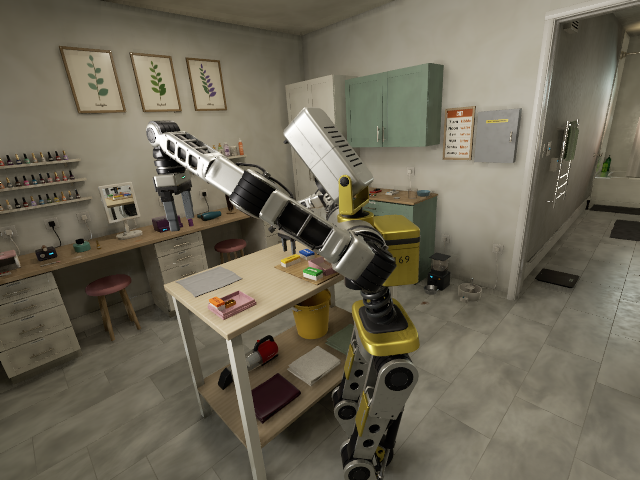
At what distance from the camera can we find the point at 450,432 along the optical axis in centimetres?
165.1

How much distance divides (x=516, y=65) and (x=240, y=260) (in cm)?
244.3

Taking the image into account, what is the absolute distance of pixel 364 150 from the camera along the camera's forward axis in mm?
3592

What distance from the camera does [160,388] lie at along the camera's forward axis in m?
2.085

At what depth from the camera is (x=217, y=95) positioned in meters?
3.219

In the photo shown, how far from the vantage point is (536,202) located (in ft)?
9.634

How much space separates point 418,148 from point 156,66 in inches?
97.50

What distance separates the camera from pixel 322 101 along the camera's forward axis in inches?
131.17

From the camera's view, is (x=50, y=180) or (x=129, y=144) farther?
(x=129, y=144)

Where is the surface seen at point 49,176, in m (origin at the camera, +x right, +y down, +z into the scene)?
(-2.029, -0.476, 2.420)

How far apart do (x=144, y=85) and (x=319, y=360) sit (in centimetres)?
267.3

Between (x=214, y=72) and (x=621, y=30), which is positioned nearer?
(x=214, y=72)

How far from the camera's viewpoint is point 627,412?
5.541ft

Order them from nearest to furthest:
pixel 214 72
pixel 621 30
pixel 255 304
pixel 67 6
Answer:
pixel 255 304 → pixel 67 6 → pixel 214 72 → pixel 621 30

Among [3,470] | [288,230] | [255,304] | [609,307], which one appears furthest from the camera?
[609,307]

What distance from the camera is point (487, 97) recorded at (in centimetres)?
258.9

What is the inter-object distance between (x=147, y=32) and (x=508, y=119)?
9.921 feet

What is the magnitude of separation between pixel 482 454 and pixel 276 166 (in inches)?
129.68

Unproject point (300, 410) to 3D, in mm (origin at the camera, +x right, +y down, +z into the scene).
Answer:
(-95, 834, 1578)

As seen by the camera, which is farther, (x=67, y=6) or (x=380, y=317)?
(x=67, y=6)

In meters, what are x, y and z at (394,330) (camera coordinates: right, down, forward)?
(0.221, 0.269, 0.958)

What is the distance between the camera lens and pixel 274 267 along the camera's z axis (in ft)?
5.548

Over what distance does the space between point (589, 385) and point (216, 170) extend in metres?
2.364
